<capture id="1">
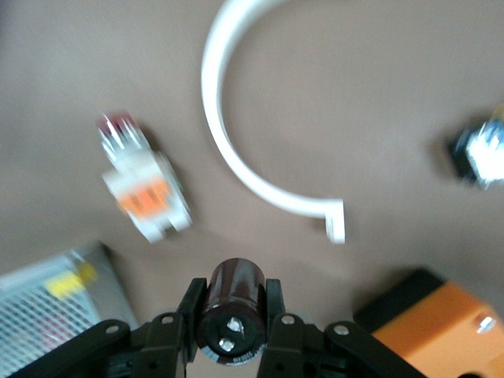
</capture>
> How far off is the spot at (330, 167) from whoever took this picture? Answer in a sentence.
Relative to the camera, the spot at (330, 167) sits at a depth of 221 millimetres.
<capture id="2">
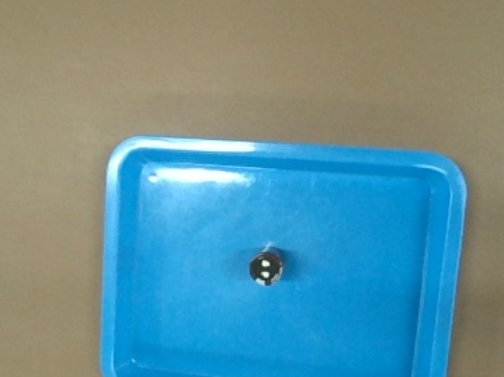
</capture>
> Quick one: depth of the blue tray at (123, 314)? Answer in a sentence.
The range from the camera to the blue tray at (123, 314) is 546 millimetres.
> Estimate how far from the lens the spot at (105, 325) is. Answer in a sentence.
The z-distance from the camera to the spot at (105, 325) is 536 millimetres.
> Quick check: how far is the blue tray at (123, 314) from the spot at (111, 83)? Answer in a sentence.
The spot at (111, 83) lies at a distance from the blue tray at (123, 314) of about 235 millimetres.
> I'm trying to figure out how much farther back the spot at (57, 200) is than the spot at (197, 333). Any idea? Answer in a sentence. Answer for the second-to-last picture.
Taking the spot at (197, 333) as the reference, the spot at (57, 200) is farther away by 104 millimetres.
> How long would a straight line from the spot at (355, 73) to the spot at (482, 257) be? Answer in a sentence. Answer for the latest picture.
The distance from the spot at (355, 73) to the spot at (482, 257) is 210 millimetres.
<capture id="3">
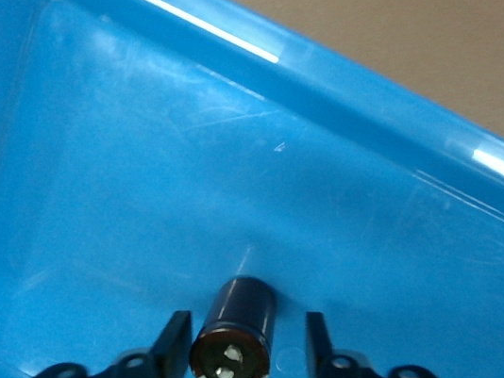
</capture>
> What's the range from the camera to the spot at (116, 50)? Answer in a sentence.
The spot at (116, 50) lies at roughly 162 millimetres from the camera.
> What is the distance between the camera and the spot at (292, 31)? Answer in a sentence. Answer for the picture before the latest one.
Looking through the camera, the spot at (292, 31) is about 530 millimetres away.
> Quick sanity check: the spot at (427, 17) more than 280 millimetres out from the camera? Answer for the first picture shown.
Nope.
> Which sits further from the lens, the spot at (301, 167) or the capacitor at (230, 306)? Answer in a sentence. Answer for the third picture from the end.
Looking at the capacitor at (230, 306) and the spot at (301, 167), the one further back is the spot at (301, 167).
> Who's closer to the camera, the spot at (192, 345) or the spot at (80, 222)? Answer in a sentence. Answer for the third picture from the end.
When the spot at (192, 345) and the spot at (80, 222) are compared by distance to the camera, the closer is the spot at (192, 345).
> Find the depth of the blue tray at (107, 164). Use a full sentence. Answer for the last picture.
The camera's distance to the blue tray at (107, 164) comes out to 173 millimetres.
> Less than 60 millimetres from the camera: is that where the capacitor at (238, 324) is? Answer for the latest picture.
Nope.
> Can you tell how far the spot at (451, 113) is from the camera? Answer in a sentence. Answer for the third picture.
The camera is separated from the spot at (451, 113) by 126 millimetres.
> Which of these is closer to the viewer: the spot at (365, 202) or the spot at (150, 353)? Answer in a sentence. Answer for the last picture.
Depth-wise, of the spot at (365, 202) and the spot at (150, 353), the nearer is the spot at (150, 353).
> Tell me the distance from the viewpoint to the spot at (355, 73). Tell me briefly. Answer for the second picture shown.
The depth of the spot at (355, 73) is 523 millimetres.
